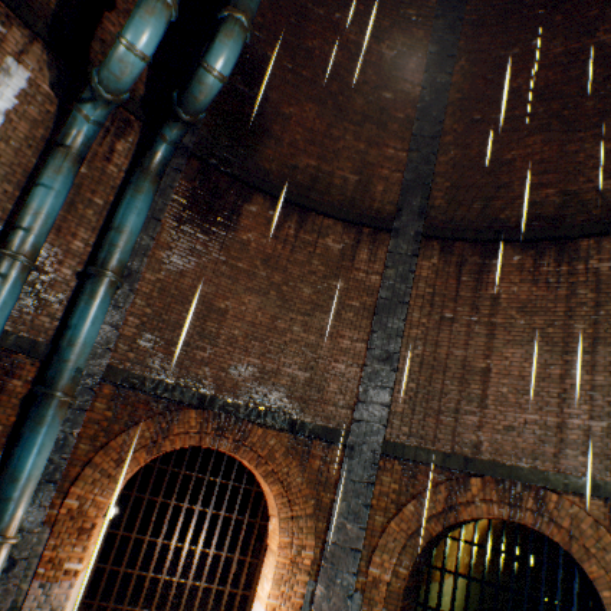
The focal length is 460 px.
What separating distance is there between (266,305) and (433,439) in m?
4.40

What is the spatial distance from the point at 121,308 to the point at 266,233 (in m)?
3.55

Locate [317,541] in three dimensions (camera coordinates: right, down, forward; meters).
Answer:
(0.23, 4.48, 8.44)

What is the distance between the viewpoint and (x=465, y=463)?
8328 mm

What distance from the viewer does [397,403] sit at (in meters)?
9.27

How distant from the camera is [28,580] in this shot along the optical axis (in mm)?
7181

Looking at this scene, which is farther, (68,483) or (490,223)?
(490,223)

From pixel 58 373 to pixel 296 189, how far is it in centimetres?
641

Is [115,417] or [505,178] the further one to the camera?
[505,178]

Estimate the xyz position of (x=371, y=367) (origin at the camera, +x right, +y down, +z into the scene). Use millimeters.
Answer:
(1390, 1310, 9439)

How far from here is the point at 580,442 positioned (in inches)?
302

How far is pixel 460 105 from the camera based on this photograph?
11168 millimetres

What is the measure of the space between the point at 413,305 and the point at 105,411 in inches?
256

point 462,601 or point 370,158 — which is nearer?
point 370,158

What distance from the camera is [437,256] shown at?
1042cm

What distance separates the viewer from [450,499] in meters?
8.14

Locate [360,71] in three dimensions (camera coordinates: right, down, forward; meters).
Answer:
(1.35, -5.63, 11.47)

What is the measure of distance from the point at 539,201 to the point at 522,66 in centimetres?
324

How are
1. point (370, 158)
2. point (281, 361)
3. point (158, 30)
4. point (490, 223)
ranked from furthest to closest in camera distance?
point (370, 158)
point (490, 223)
point (281, 361)
point (158, 30)

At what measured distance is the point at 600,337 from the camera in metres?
8.21

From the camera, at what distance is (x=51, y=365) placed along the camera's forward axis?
7.52 meters

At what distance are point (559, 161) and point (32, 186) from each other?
409 inches

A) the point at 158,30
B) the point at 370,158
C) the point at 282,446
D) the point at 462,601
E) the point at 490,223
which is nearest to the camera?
the point at 158,30
